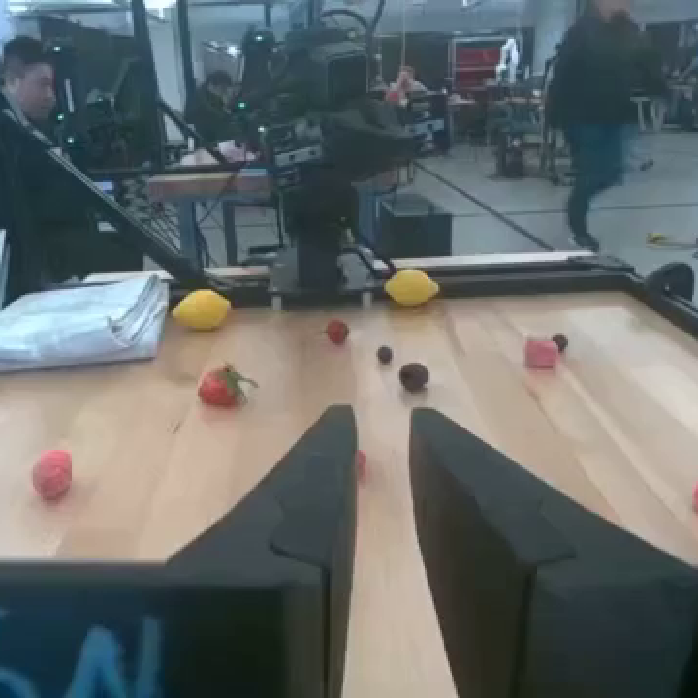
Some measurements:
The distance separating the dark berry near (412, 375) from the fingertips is 42.5cm.
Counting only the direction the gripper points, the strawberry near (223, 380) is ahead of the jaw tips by 37.7cm.
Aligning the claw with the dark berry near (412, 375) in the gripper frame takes 6.6cm to the right and 15.2cm down.
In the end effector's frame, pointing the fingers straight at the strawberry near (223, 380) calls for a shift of 8.9cm to the left and 15.1cm down.
